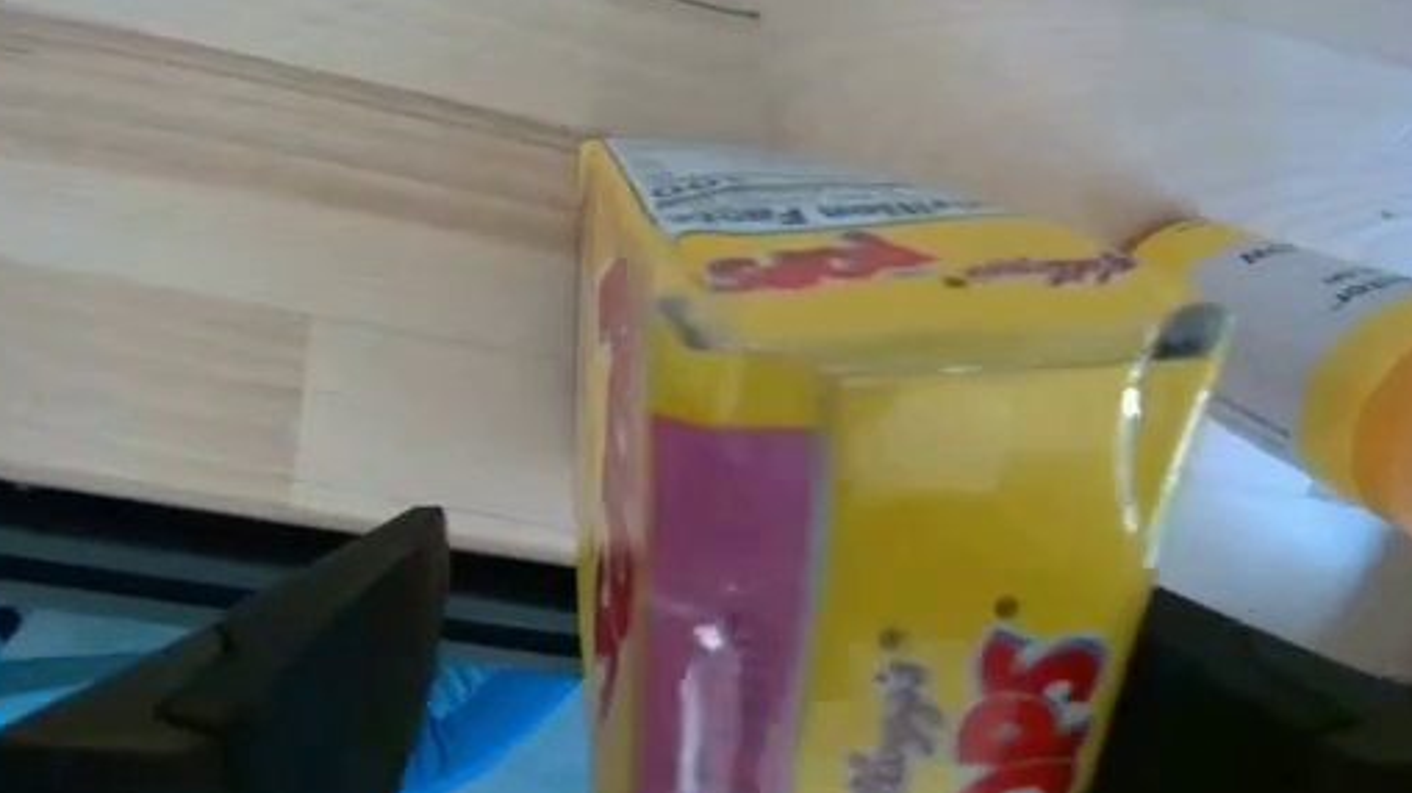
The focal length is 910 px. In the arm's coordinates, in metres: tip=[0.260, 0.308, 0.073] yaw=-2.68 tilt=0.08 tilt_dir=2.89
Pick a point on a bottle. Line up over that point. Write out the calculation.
Bottle: pixel (1369, 370)
Going straight down, the gripper lands at: (710, 551)
Error right in the picture ≈ 0.099 m
Error up in the picture ≈ 0.013 m
Picture right, in the arm's axes = (cos(yaw), sin(yaw)) = (cos(-2.68), sin(-2.68)) = (-0.895, -0.445)
Picture up, in the arm's axes = (-sin(yaw), cos(yaw)) = (0.445, -0.895)
Move = error right × picture right + error up × picture up = 0.099 × (-0.895, -0.445) + 0.013 × (0.445, -0.895) = (-0.083, -0.056) m
Goal = tip + move = (0.260, 0.308) + (-0.083, -0.056) = (0.177, 0.252) m
Length of the move = √((-0.083)² + (-0.056)²) = 0.100 m
Lined up before the move (within 0.02 m)? 0.100 ≥ 0.02, so no
